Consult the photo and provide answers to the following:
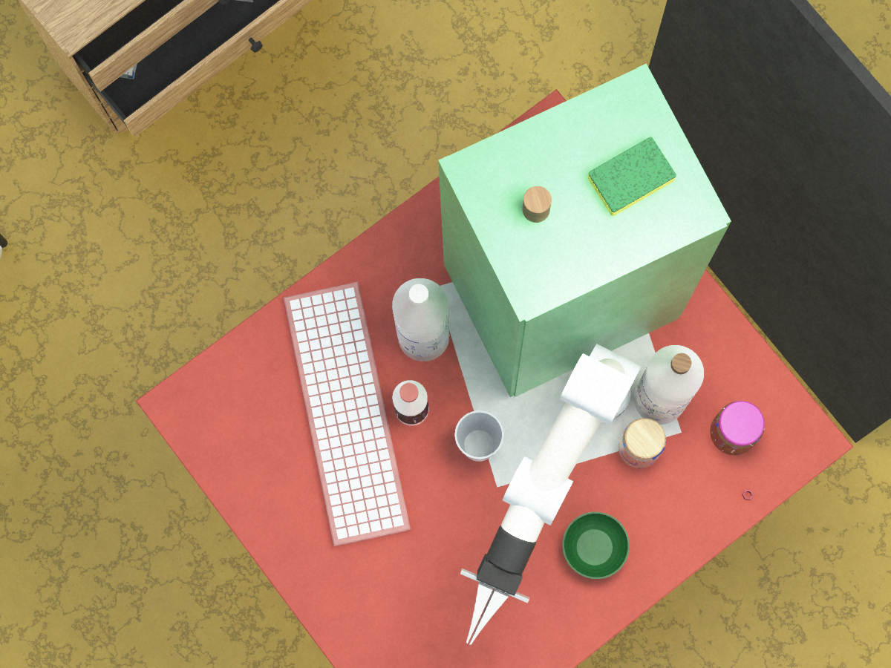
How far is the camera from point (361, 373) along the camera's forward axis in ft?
9.801

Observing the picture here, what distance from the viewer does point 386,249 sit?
3048mm

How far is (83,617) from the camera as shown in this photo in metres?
3.852

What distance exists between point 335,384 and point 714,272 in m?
1.303

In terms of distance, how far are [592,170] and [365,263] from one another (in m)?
0.702

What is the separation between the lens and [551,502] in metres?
2.550

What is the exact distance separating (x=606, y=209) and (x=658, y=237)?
8.1cm

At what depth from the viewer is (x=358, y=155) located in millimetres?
4068

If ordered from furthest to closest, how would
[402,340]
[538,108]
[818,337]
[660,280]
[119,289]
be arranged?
[119,289]
[818,337]
[538,108]
[402,340]
[660,280]

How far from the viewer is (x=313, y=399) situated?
2976mm

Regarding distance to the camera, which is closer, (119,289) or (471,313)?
(471,313)

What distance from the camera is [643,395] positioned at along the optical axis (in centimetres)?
285.7

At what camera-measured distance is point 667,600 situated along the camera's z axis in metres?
3.844

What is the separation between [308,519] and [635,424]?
0.568 m

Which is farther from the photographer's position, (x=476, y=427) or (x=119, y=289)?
(x=119, y=289)

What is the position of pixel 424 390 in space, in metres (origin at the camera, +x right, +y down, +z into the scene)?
(-0.034, 0.091, 2.875)

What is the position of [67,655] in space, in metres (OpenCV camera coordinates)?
(-0.821, 0.698, 3.835)
